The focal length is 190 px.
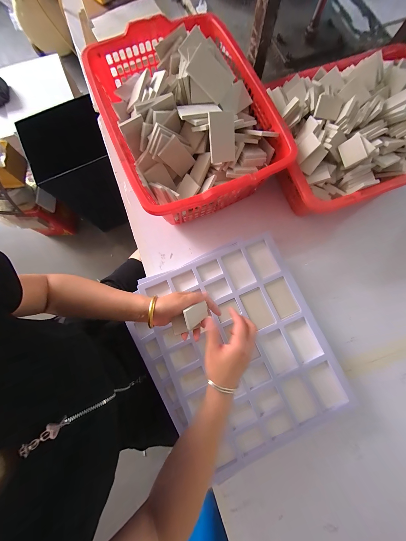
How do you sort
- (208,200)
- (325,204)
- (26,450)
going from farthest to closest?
(325,204), (208,200), (26,450)

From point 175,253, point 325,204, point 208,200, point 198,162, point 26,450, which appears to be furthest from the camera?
point 175,253

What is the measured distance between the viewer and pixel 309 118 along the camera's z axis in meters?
0.416

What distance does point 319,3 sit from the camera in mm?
484

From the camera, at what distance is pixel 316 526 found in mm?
401

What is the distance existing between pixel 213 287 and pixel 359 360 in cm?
40.8

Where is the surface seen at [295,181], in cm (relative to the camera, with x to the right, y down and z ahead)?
(20.6, -19.7, 41.9)

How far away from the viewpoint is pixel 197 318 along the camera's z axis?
357 millimetres

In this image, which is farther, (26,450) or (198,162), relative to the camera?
(198,162)

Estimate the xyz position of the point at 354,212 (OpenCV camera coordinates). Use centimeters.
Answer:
(43.7, -16.7, 54.4)

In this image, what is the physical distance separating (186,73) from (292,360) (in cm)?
65.3

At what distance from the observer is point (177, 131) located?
1.449ft

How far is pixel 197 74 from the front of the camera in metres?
0.411

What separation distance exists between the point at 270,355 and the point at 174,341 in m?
0.221

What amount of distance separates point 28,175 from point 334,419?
1.563 m

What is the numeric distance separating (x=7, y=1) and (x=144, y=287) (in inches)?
96.44

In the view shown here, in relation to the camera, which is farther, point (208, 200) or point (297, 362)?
point (297, 362)

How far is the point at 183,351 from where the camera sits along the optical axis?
0.423 meters

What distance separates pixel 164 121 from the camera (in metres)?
0.403

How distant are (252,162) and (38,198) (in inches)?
44.93

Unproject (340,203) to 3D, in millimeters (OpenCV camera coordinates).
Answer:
(300, -146, 411)

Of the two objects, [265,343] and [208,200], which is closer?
[208,200]

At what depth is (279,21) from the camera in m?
0.565
